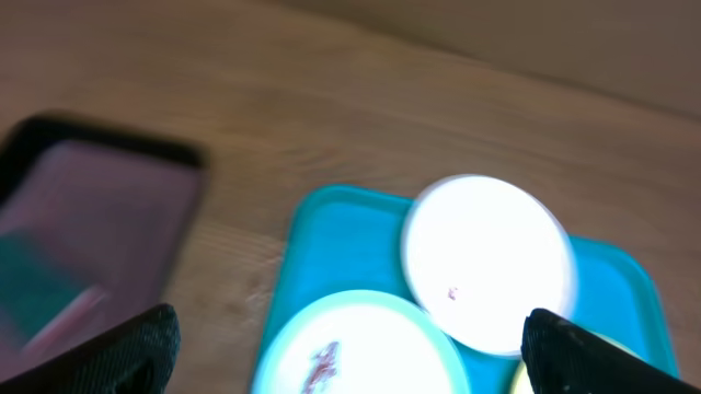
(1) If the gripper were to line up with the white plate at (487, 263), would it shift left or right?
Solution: My answer: right.
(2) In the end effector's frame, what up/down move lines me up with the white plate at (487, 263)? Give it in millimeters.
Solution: The up/down move of the end effector in its own frame that lines it up with the white plate at (487, 263) is 163 millimeters down.
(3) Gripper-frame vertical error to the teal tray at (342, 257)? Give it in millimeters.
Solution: The up/down offset of the teal tray at (342, 257) from the tool axis, in the gripper's own frame, is 147 millimeters down.
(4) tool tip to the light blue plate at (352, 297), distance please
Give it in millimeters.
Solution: My estimate: 246 millimeters.
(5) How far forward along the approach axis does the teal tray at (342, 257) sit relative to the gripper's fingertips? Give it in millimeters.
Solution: 236 millimeters.
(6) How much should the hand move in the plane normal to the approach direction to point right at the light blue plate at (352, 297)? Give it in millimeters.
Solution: Move 1 millimeter to the right and 159 millimeters down.
